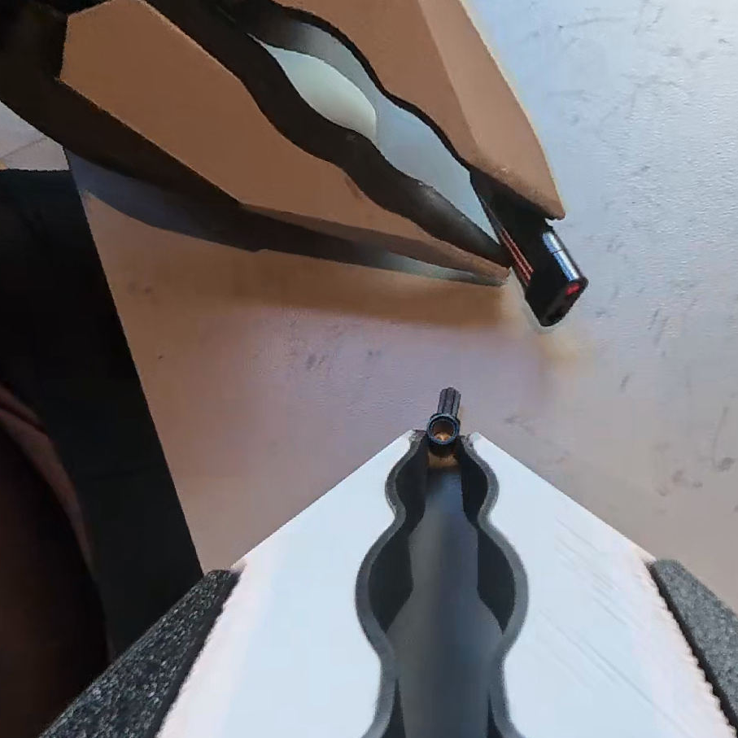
- How far is it from the spot at <57, 469> over to the spot at <334, 675>, in centimeters? Answer in a sentence.
- The spot at <57, 469> and the spot at <334, 675> sit about 22.9 cm from each other.
- What depth does the camera see the spot at <160, 162> at, in centimeters? Answer in a sentence.
- The scene depth at the spot at <160, 162> is 16.4 cm.
- What distance is there between the spot at <722, 705> and the spot at <160, 162>, in centimeters? Answer in a sentence.
- The Euclidean distance from the spot at <722, 705> to the spot at <160, 162> measures 15.3 cm.
- What distance separates the spot at <453, 340> from the spot at <103, 248>, in centimeters? Answer in a sentence.
- Measured in 3D, the distance from the spot at <453, 340> to the spot at <103, 248> is 10.1 cm.
- Looking at this photo, what's the depth of the spot at <453, 340>, in centimeters? Answer in a sentence.
- The spot at <453, 340> has a depth from the camera of 16.5 cm.
- Need depth of the spot at <334, 675> from the camera. Use centimeters. Answer in a sentence.
- The depth of the spot at <334, 675> is 7.3 cm.
- Depth reading at the spot at <57, 469>, in centimeters? Answer in a sentence.
- The distance between the lens and the spot at <57, 469> is 27.1 cm.
- How far off is the spot at <722, 705> from whoever took this picture, in centimeters? Answer in a sentence.
- The picture puts the spot at <722, 705> at a depth of 6.4 cm.
